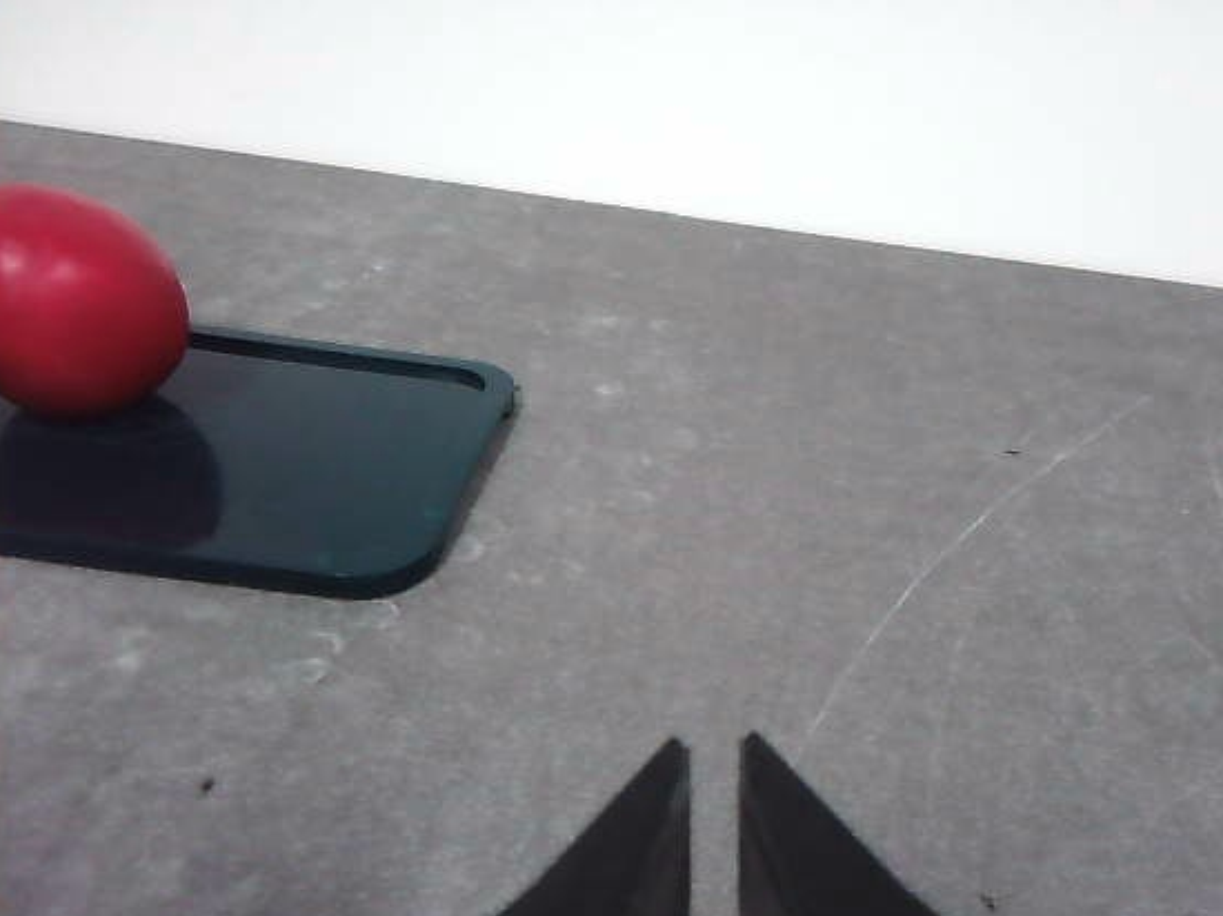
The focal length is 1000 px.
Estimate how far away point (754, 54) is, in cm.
63.3
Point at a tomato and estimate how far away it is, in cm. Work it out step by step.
Position in the image: (81, 294)
Edges: (84, 196), (84, 414)
Span in pixels = 414 - 196 = 218 px
True span: about 7.7 cm
Distance from the camera = focal length * true span / span in pixels = 1000 * 7.7 / 218 = 35.3 cm
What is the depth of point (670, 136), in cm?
66.4
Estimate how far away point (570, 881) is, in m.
0.087
